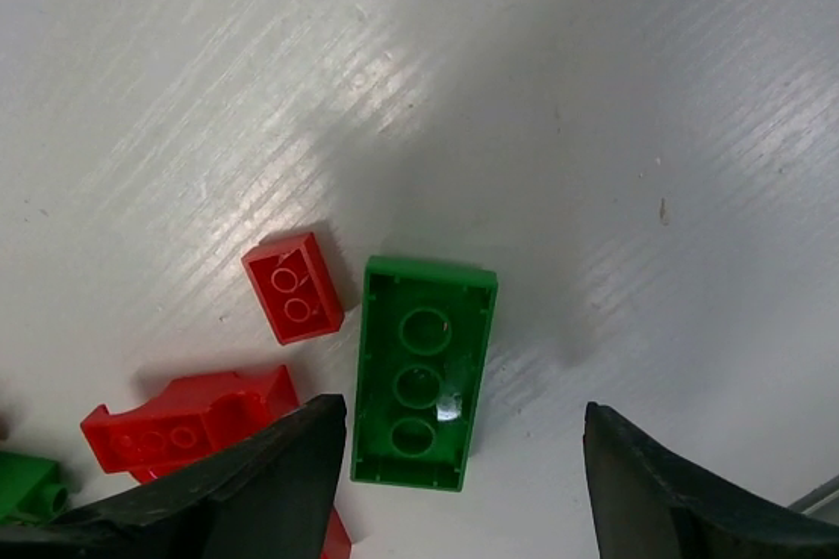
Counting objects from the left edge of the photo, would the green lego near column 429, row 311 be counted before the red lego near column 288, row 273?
no
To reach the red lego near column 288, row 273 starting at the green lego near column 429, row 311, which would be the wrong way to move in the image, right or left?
right
